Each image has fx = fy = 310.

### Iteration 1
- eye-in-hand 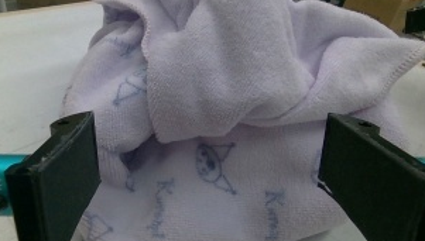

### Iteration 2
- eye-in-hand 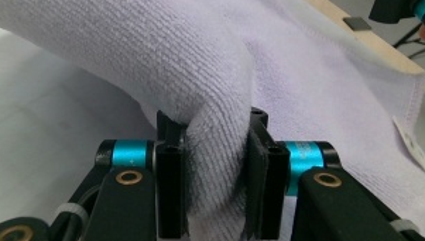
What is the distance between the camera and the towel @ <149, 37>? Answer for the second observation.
82mm.
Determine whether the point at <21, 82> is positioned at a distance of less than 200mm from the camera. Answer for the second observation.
Yes.
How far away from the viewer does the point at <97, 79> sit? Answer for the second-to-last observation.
127mm.
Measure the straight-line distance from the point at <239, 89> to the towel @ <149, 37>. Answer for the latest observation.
29mm.
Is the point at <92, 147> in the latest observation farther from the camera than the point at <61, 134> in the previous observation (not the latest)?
Yes.
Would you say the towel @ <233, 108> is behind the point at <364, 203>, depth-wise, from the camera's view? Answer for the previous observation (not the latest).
Yes.
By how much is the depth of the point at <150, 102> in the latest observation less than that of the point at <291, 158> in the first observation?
58mm.
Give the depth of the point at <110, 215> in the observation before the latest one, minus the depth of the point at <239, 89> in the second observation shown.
42mm.
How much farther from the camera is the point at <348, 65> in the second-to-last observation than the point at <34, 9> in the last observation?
75mm.
